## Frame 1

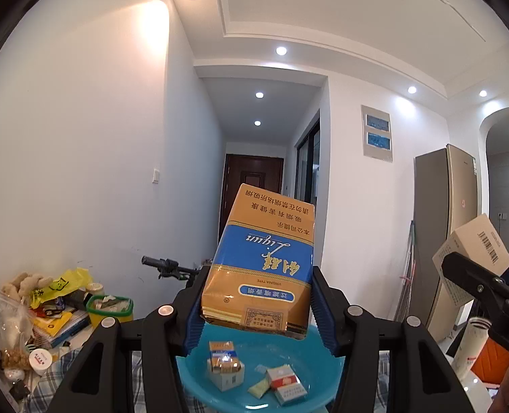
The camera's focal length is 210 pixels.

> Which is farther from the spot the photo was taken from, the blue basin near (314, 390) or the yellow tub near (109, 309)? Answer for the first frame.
The yellow tub is further.
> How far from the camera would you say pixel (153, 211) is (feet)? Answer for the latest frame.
I'd estimate 4.3 feet.
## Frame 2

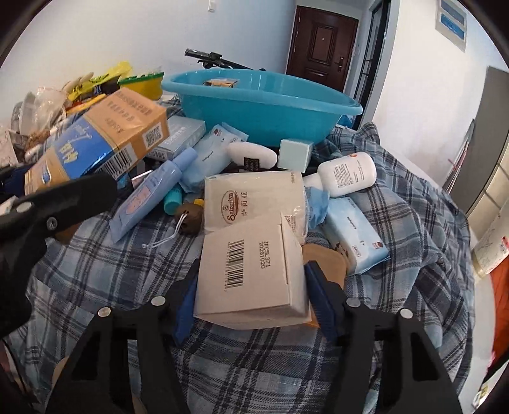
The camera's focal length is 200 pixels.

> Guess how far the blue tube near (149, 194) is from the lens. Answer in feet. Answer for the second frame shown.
That's 0.5 feet.
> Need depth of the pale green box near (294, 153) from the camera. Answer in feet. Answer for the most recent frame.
Close to 0.6 feet.
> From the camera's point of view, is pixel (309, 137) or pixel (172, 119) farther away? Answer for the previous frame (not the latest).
Pixel (309, 137) sits farther back.
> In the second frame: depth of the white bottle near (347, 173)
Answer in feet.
Maybe 0.6 feet.
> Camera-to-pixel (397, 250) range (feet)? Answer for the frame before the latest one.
5.1 feet from the camera.
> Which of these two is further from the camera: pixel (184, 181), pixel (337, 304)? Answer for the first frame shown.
Pixel (184, 181) is the more distant one.
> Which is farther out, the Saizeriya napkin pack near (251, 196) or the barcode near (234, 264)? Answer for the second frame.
Farther: the Saizeriya napkin pack
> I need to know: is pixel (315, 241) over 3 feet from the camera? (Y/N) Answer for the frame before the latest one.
Y
